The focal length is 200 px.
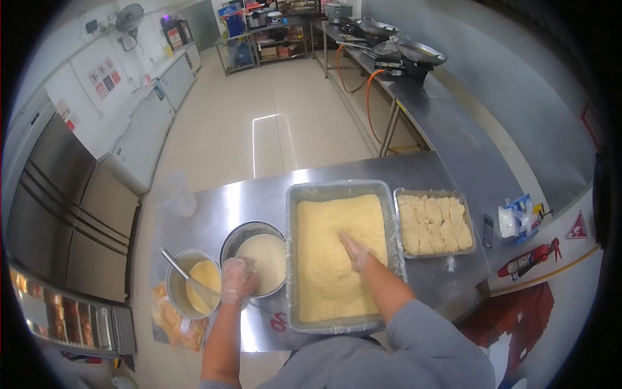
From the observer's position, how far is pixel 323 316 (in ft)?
1.738

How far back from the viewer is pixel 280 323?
1.868 ft

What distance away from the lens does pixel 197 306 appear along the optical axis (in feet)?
1.931

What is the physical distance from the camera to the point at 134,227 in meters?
1.645

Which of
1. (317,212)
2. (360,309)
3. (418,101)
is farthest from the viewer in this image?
(418,101)

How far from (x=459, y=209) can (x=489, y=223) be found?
0.239 metres

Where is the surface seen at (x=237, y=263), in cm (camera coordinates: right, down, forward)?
(-19.0, 18.6, 52.2)

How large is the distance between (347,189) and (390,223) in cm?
18.6

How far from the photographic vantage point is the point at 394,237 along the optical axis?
0.555 meters

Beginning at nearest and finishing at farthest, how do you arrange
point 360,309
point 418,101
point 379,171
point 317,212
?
point 360,309 < point 317,212 < point 379,171 < point 418,101

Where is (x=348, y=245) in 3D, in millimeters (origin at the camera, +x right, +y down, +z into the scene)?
(139, 150, 606)

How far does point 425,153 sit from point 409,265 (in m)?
0.599

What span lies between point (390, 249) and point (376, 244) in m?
0.054

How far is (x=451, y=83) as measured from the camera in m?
1.040

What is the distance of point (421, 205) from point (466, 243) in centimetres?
27.6

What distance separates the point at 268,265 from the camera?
675 millimetres

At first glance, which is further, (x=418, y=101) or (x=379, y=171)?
(x=418, y=101)

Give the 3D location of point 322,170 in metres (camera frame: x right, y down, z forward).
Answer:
(0.097, -0.146, 1.052)

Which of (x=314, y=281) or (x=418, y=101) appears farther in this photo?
(x=418, y=101)

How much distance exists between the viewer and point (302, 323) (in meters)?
0.482

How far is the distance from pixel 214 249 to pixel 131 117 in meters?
2.588

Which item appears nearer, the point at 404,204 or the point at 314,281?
the point at 314,281

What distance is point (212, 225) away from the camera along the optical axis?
0.826 meters
